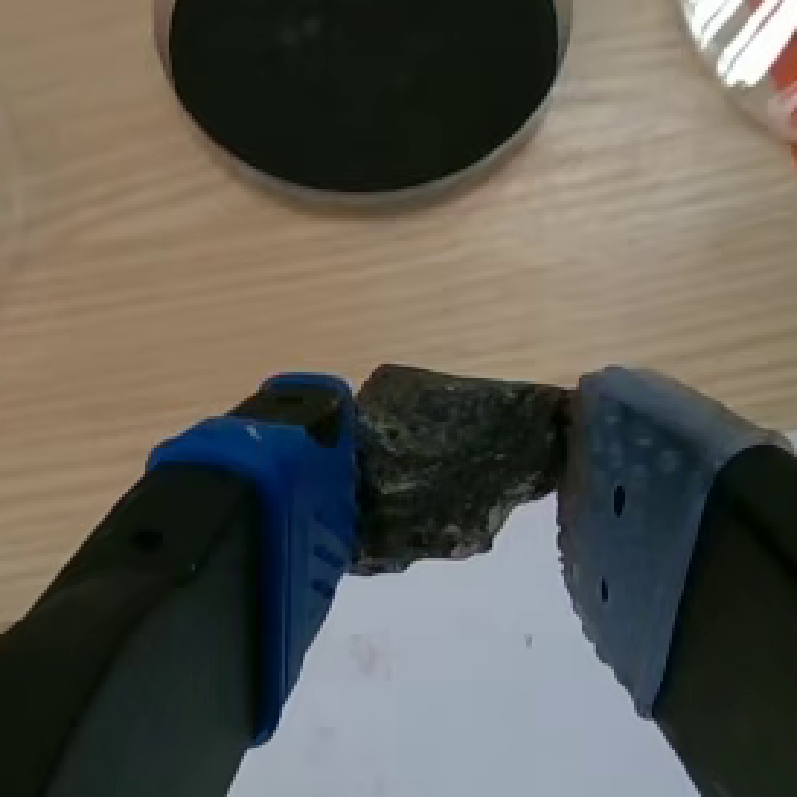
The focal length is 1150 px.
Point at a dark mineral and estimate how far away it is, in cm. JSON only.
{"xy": [443, 466], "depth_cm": 13.2}
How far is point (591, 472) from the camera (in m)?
0.127
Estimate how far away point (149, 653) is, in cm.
8.8
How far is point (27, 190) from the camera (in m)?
0.245
